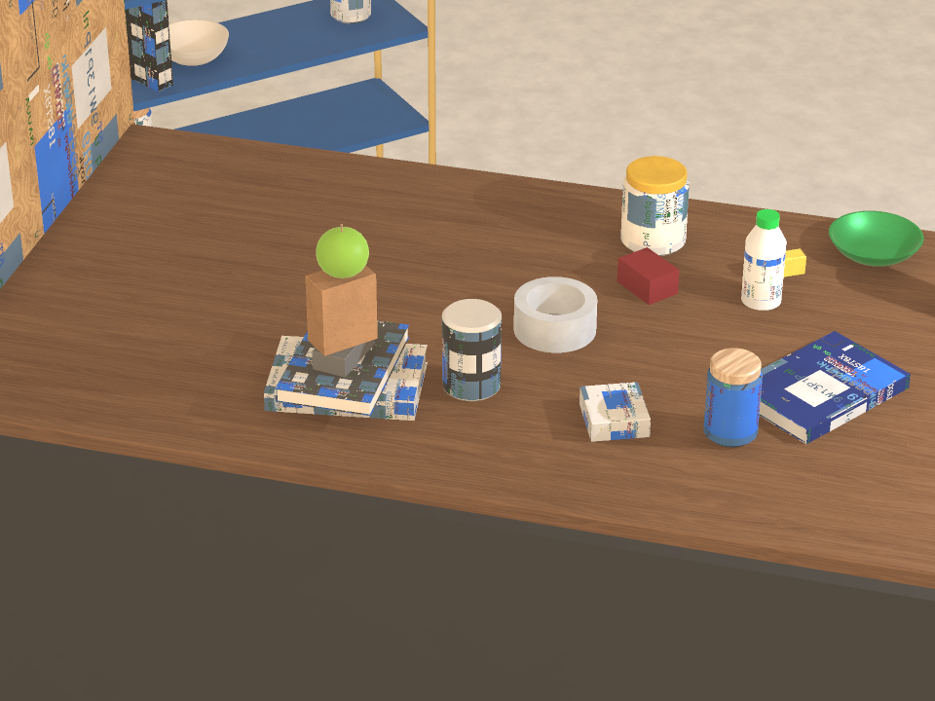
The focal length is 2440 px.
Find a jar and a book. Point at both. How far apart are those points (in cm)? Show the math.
Jar: pixel (654, 204), depth ≈ 327.7 cm
Book: pixel (348, 388), depth ≈ 298.2 cm
Gap across the image ≈ 46.6 cm
Depth gap = 327.7 − 298.2 = 29.5 cm
Total distance = √(gap across the image² + depth gap²) = √(46.6² + 29.5²) = 55.2 cm
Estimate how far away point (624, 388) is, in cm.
301.7
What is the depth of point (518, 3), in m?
5.53
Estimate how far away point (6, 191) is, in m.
3.23
